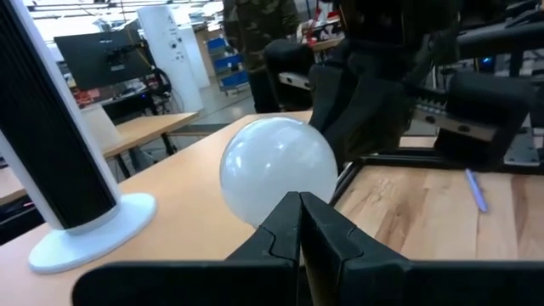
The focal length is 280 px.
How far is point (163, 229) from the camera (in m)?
0.64
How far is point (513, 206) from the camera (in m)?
0.45
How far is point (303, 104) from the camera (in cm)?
26.2
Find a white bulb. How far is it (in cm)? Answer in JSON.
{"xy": [278, 161], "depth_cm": 12.6}
